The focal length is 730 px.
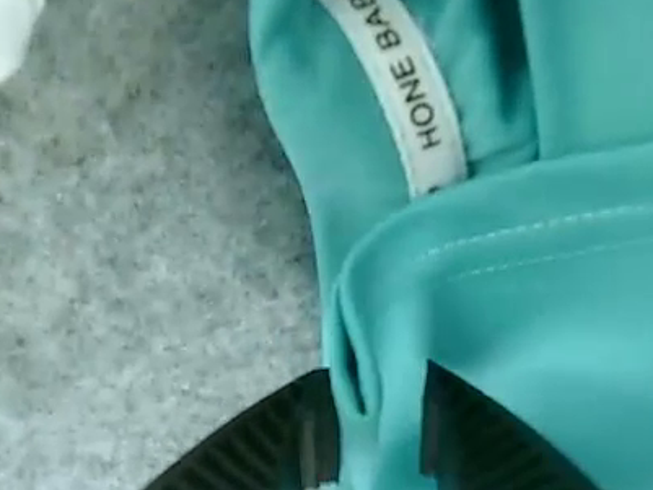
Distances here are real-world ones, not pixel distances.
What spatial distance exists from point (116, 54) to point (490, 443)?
0.295 feet

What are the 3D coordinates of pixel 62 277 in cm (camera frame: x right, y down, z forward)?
(-5.1, 0.6, 14.8)

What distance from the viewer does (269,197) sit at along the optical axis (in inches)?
5.41

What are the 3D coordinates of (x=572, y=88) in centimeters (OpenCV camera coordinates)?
(4.0, -2.5, 11.7)

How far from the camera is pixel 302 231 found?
13.9cm

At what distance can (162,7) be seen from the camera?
12.8 centimetres

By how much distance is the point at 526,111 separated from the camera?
122 mm

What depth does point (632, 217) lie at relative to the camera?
0.398 ft

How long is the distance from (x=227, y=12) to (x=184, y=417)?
82 millimetres

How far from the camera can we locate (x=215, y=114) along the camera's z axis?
0.436 feet

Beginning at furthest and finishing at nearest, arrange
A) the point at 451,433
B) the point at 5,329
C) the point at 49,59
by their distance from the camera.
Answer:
the point at 5,329, the point at 49,59, the point at 451,433

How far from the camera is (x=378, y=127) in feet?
0.404

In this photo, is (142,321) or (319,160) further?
(142,321)

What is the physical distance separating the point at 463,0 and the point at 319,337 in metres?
0.069

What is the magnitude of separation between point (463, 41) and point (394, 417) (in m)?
0.065

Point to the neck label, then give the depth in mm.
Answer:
[409, 78], 118 mm

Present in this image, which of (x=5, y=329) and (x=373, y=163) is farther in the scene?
(x=5, y=329)

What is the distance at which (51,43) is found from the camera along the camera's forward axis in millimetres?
132
